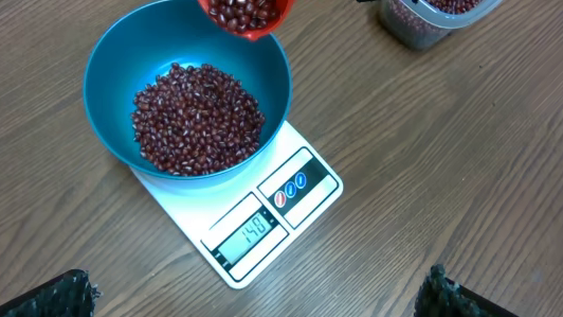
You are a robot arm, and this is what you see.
Q: Let me know the depth of the spot at (7, 198). Answer in cm. Leave out the unit.
A: 31.9
Q: Find the depth of the spot at (254, 18). Answer in cm. Leave out the unit.
A: 20.5
Q: How far is the spot at (451, 82) from where the picture was taken, in cm? Leave out the unit.
A: 43.8
Q: Which one is closer up, the spot at (386, 210) or the spot at (552, 23)?
A: spot at (386, 210)
